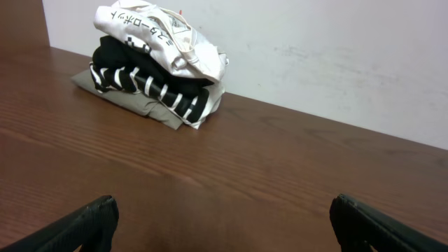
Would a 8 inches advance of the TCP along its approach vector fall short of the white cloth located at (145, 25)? Yes.
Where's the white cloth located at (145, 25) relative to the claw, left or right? Left.
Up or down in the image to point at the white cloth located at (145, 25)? Up.
